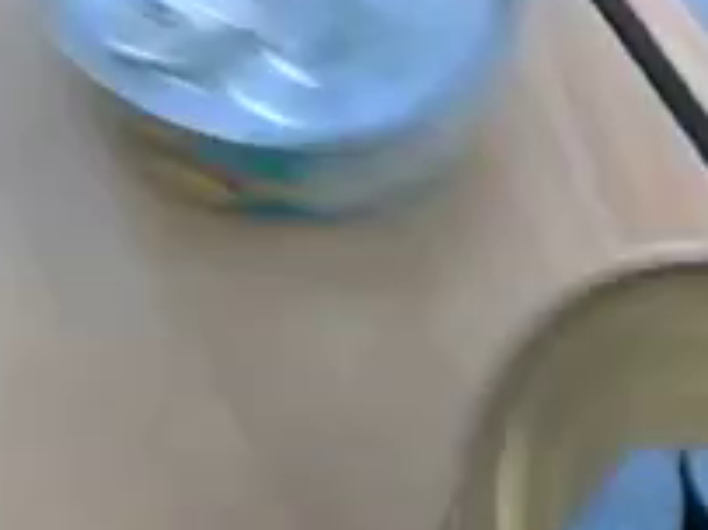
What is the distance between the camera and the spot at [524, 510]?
Roughly 0.173 m.
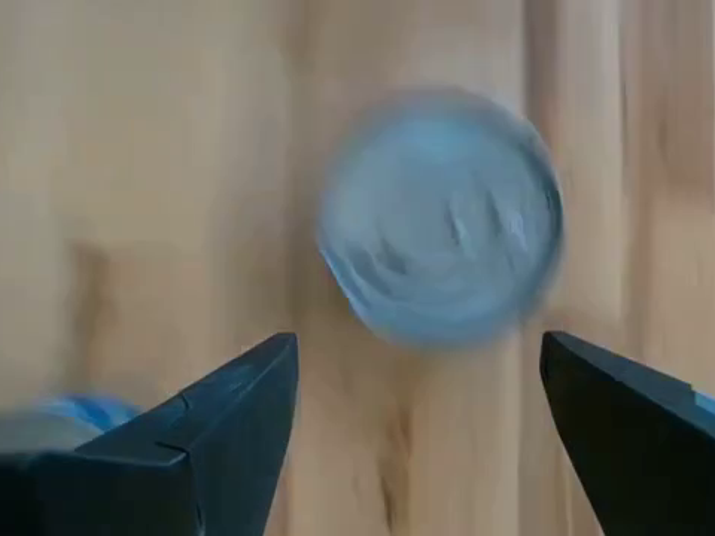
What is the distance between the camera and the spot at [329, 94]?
Roughly 0.198 m.
